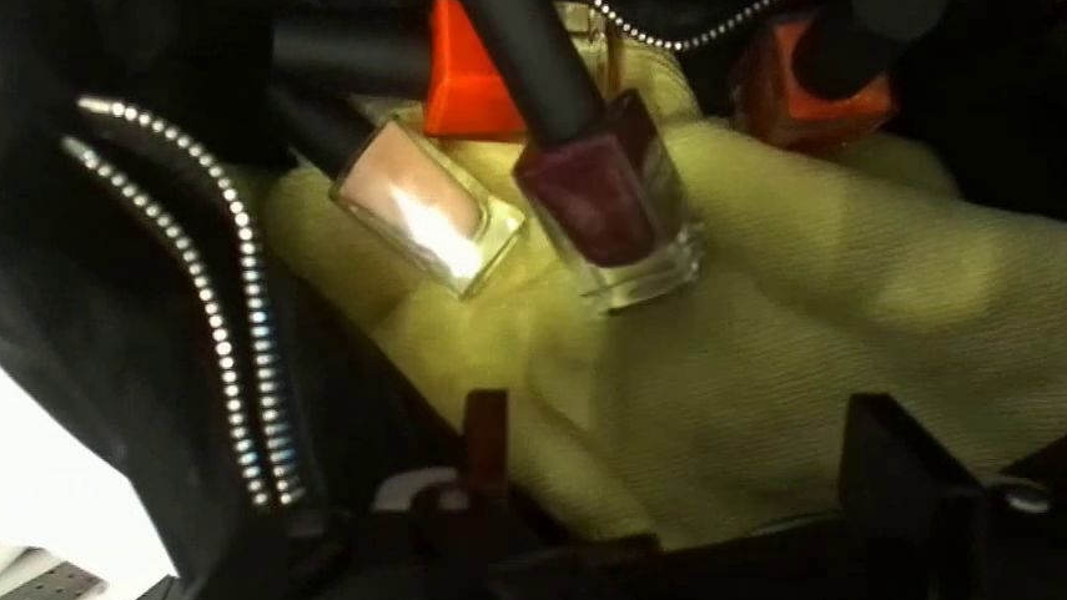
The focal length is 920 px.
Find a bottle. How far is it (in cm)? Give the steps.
Pixel: (404, 191)
Endpoints: (270, 87), (499, 260)
Size in the image = √((499 − 270)² + (260 − 87)²) = 287 px
True size ≈ 6.9 cm
Distance from the camera = focal length × true size / size in the image = 920 × 6.9 / 287 = 22.1 cm
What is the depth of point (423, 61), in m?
0.210
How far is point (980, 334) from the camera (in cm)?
20.7
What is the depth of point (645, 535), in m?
0.204
